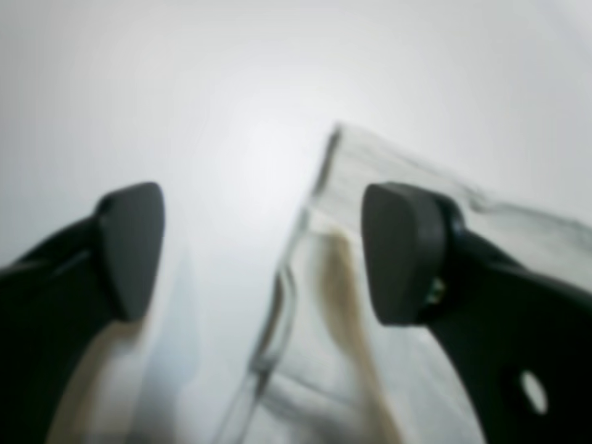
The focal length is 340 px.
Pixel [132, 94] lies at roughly 14.5 centimeters from the camera.
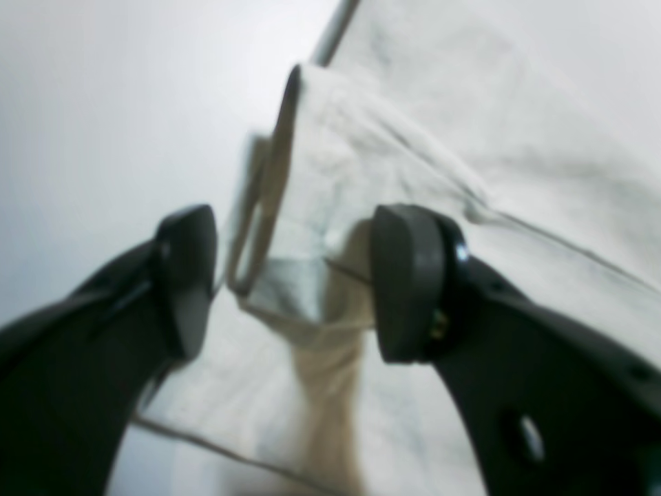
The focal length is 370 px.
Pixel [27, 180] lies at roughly 10.0 centimeters from the camera.
